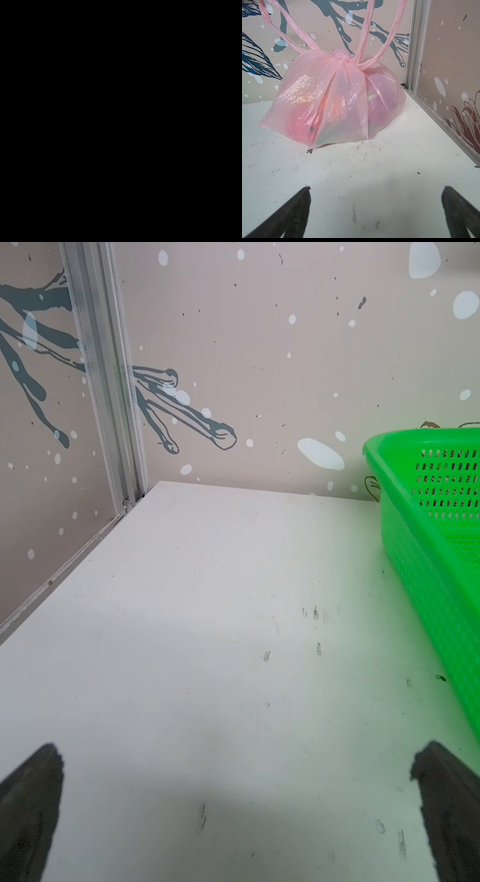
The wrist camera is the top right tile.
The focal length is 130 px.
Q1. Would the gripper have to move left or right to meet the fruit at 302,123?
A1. I'm going with left.

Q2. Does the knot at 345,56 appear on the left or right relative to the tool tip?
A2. left

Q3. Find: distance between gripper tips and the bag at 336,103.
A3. The bag at 336,103 is 6.8 inches away.

